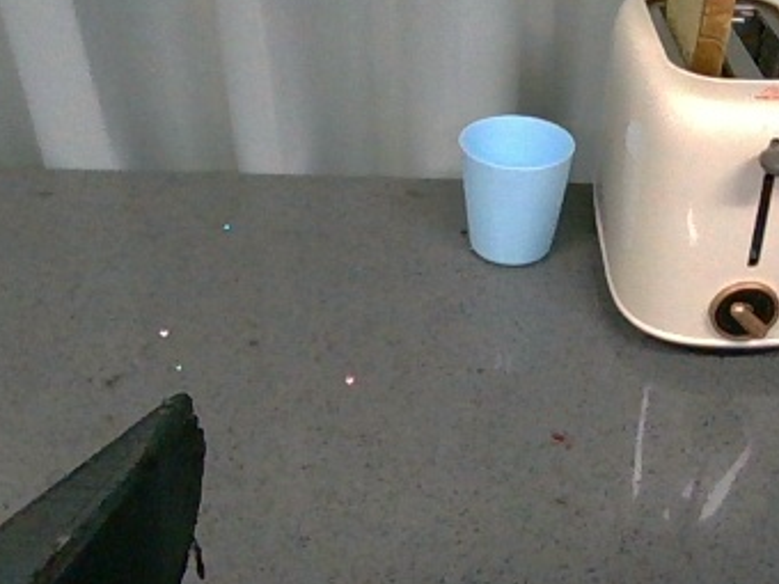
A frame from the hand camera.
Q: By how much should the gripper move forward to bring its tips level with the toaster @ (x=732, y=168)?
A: 35.7 cm.
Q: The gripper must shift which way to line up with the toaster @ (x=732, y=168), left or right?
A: Right.
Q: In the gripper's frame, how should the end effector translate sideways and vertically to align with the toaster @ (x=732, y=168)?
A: Right: 11.7 cm, down: 13.9 cm.
